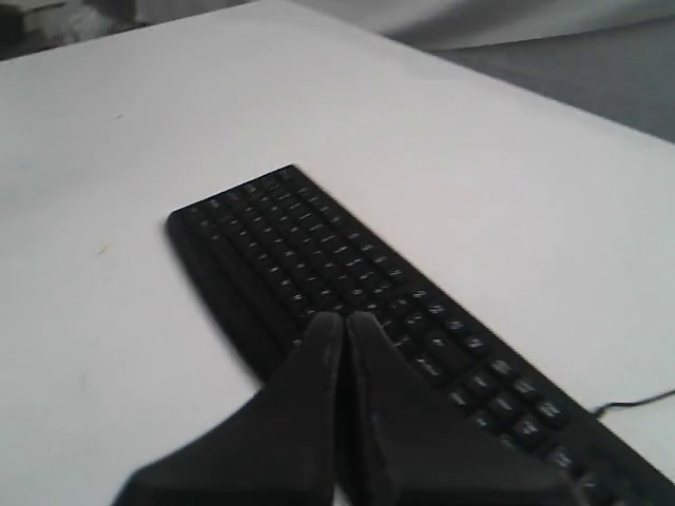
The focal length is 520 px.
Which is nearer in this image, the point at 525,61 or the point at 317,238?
the point at 317,238

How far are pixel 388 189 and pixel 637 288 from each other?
0.767 feet

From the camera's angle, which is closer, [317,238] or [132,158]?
[317,238]

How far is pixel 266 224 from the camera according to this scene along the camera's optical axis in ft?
1.500

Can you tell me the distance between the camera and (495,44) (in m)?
1.105

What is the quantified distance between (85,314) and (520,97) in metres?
0.563

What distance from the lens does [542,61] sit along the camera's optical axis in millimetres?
1064

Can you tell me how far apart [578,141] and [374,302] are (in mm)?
352

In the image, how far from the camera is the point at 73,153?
0.592 metres

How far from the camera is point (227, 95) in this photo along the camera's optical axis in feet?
2.305

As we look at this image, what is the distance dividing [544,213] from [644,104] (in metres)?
0.650

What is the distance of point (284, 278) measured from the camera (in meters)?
0.403

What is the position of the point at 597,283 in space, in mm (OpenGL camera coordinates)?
(208, -40, -418)

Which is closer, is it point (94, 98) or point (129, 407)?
point (129, 407)

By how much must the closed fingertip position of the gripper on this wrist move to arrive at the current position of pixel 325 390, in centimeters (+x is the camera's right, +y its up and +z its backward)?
(-0.3, 0.9, 3.9)

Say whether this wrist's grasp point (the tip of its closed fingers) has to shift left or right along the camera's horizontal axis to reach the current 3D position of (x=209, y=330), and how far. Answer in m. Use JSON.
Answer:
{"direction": "left", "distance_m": 0.096}

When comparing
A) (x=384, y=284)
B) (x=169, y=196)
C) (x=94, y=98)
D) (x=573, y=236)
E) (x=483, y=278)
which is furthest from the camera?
(x=94, y=98)

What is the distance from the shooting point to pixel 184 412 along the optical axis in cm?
33.5

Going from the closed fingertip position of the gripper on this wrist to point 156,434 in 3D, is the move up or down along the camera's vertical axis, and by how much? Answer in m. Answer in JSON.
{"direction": "down", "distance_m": 0.091}

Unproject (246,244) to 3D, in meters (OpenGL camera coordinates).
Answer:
(-0.076, -0.010, -0.437)

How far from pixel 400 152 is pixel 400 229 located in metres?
0.136

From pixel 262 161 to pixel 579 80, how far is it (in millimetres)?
759

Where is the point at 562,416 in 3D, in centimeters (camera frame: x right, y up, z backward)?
(13.3, -10.8, -30.9)

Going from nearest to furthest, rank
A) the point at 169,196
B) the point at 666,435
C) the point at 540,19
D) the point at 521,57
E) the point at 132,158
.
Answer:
the point at 666,435 < the point at 169,196 < the point at 132,158 < the point at 540,19 < the point at 521,57

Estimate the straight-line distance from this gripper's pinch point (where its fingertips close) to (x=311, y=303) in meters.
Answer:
0.264

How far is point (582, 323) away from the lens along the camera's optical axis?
386mm

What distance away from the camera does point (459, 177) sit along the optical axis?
538 millimetres
